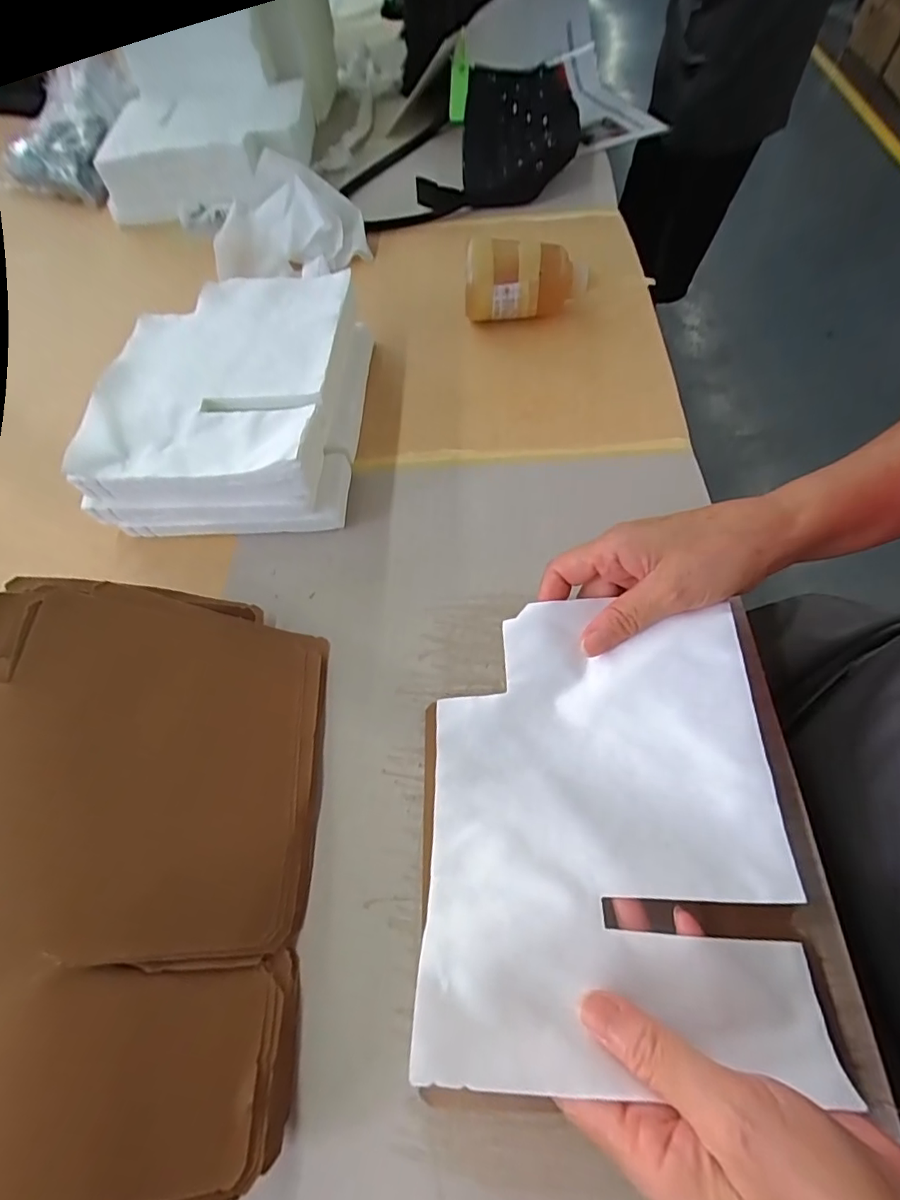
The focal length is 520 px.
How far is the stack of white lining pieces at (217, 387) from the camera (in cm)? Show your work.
Edge pixels: (67, 447), (358, 447)
True span: about 24.4 cm
Apparent span = 358 - 67 = 291 px
Distance = focal length * true span / apparent span = 520 * 24.4 / 291 = 43.6 cm
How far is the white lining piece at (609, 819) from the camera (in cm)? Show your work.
Edge pixels: (602, 599), (602, 1098)
True span: about 26.1 cm
Apparent span = 1098 - 599 = 499 px
Distance = focal length * true span / apparent span = 520 * 26.1 / 499 = 27.2 cm
